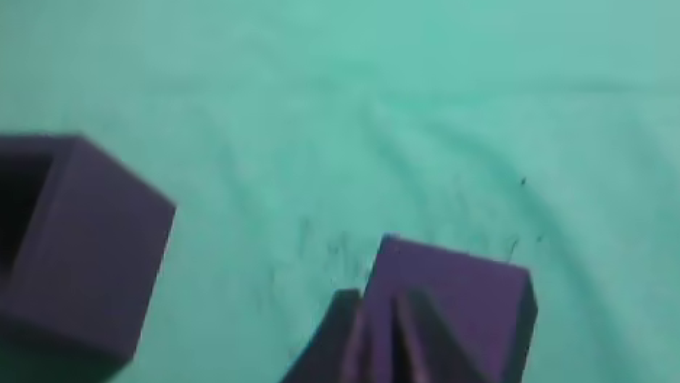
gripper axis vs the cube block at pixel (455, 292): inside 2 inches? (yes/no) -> no
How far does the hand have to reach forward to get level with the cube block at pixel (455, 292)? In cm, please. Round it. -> 10
